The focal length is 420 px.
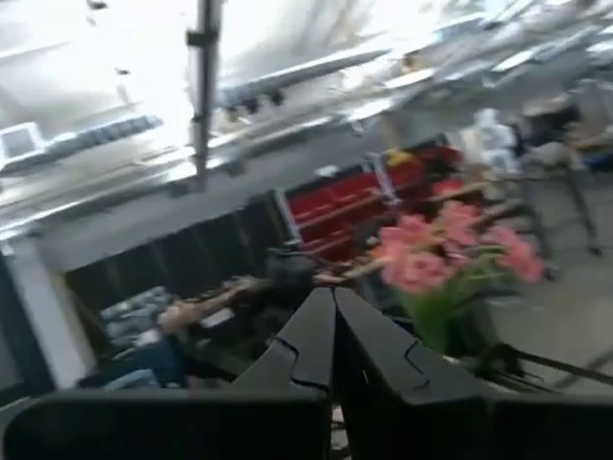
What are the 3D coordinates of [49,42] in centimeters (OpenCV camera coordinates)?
(-170.7, -124.1, 266.3)

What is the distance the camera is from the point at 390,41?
3.98 m

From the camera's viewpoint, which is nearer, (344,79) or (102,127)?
(102,127)

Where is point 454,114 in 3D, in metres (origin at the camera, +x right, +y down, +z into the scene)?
(1.694, -1.331, 4.833)

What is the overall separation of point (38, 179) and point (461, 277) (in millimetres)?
4551

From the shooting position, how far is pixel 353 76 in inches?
173.01

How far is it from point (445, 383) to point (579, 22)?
18.586ft

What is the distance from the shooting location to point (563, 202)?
4.16 metres

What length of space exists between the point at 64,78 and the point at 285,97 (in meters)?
2.13

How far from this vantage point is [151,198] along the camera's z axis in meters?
4.48

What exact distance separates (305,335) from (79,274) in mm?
4876

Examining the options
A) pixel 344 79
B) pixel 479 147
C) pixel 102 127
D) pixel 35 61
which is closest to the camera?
pixel 35 61

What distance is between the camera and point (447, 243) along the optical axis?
19.40 inches

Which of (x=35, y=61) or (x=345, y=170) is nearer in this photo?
(x=35, y=61)

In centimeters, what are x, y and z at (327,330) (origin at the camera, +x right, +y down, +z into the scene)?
(0.4, 1.9, 8.0)

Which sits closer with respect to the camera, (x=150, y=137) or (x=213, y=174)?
(x=150, y=137)

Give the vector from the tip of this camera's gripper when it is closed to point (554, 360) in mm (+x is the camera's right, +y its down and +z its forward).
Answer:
(1427, 737, 2313)

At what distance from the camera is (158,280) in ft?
14.21

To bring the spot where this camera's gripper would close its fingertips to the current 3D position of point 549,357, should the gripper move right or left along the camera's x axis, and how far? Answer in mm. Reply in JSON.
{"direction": "right", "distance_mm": 1438}

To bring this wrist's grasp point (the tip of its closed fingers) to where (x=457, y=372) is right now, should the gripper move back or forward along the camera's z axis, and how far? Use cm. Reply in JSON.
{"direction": "back", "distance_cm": 4.4}

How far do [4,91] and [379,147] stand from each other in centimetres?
352.6

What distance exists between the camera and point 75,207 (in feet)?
13.78

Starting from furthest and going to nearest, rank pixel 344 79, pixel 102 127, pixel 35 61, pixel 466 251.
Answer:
pixel 344 79 > pixel 102 127 > pixel 35 61 > pixel 466 251

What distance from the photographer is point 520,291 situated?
11.937 feet

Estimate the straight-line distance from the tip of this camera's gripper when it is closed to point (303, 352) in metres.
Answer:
0.04

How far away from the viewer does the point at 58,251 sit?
4335mm

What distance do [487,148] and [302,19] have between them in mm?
1978
